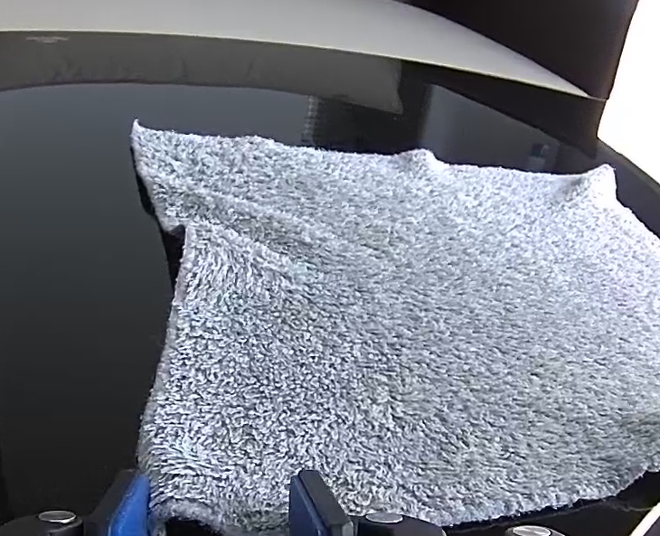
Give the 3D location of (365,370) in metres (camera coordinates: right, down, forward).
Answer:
(0.013, 0.035, 0.231)

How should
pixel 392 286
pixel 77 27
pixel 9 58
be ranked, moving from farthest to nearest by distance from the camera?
pixel 77 27 → pixel 9 58 → pixel 392 286

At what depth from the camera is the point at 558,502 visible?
19.4 centimetres

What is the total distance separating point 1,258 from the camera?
250 millimetres

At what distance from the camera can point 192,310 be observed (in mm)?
238

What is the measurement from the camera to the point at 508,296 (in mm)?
293

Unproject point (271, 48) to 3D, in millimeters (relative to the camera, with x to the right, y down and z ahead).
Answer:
(-49, -202, 596)

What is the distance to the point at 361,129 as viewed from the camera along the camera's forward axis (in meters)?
0.448

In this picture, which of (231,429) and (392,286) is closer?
(231,429)

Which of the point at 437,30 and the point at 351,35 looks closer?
the point at 351,35

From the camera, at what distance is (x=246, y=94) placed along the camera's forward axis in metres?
0.465

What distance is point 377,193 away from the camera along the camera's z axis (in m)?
0.353

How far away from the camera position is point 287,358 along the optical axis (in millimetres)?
227

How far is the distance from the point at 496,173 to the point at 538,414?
224 mm

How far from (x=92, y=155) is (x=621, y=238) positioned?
0.307 m

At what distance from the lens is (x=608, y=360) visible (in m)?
0.269

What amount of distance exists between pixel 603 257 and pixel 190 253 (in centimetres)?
22.6

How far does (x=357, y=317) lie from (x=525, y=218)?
0.159m

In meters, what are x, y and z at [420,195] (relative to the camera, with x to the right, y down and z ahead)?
(0.050, -0.039, 0.363)

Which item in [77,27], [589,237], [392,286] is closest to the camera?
[392,286]

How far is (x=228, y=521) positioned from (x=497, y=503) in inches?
3.20

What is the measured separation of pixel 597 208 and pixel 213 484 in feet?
1.074

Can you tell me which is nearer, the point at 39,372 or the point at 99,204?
the point at 39,372
